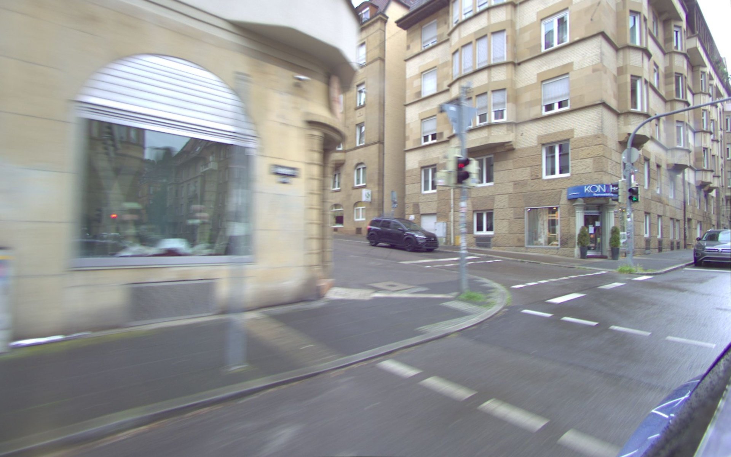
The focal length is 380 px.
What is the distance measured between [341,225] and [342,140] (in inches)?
990

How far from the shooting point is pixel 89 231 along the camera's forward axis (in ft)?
17.0

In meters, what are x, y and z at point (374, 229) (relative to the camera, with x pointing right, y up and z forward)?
(0.75, -0.32, 21.37)

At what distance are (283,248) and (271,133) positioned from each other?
1922 millimetres

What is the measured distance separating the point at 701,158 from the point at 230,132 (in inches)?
1615

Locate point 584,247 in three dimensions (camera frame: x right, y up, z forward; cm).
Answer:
(1049, -106, 1769)

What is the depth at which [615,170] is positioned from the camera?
18.3 m

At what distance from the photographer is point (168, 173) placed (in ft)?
19.3

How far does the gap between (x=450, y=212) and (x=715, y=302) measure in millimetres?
16662

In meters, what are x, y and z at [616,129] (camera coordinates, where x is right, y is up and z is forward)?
(12.61, 4.50, 18.62)

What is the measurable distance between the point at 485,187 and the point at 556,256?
19.2 feet

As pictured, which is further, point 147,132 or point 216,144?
point 216,144

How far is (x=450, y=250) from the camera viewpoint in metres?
19.5

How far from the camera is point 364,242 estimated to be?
80.8ft

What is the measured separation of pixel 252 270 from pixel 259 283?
0.24 meters

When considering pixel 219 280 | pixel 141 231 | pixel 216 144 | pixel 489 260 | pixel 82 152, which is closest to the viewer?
pixel 82 152

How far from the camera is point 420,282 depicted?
29.6 ft

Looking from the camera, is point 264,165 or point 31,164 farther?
point 264,165

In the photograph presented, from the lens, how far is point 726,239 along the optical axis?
52.0 feet

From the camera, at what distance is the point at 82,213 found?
5118mm

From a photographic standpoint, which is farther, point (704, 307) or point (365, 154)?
point (365, 154)

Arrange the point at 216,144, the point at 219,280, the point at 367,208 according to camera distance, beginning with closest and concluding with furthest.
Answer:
the point at 219,280, the point at 216,144, the point at 367,208

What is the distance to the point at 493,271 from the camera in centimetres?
1239
